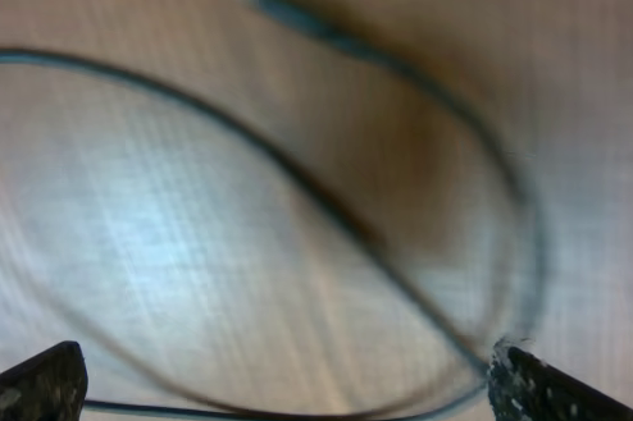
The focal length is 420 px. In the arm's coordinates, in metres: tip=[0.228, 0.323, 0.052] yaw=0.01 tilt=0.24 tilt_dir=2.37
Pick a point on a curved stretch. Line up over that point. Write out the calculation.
Curved stretch: at (287, 13)
Going straight down, the gripper lands at: (316, 265)
Offset right in the picture ≈ -0.010 m
Offset up in the picture ≈ 0.083 m
Picture right, in the arm's axes = (cos(yaw), sin(yaw)) = (cos(0.01), sin(0.01)) = (1.000, 0.010)
Picture up, in the arm's axes = (-sin(yaw), cos(yaw)) = (-0.010, 1.000)
Move = offset right · picture right + offset up · picture up = -0.010 · (1.000, 0.010) + 0.083 · (-0.010, 1.000) = (-0.011, 0.083) m
Target = tip + move = (0.228, 0.323) + (-0.011, 0.083) = (0.217, 0.406) m
Distance to move = √((-0.011)² + 0.083²) = 0.084 m
Lined up before moving (within 0.02 m)? 0.084 ≥ 0.02, so no
